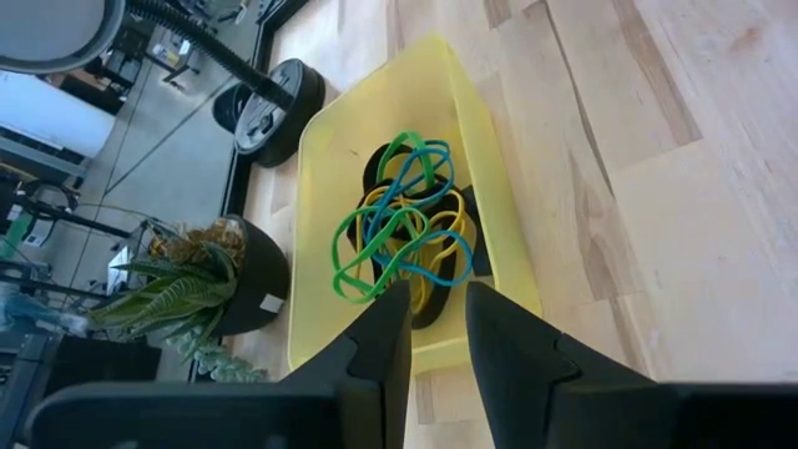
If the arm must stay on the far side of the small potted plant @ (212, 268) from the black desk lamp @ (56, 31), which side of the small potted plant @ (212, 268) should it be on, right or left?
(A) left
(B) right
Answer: (B) right
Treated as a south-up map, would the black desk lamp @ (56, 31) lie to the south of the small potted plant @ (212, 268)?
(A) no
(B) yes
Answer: (B) yes
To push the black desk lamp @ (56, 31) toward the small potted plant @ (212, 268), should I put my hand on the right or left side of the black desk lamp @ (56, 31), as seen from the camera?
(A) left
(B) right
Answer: (A) left
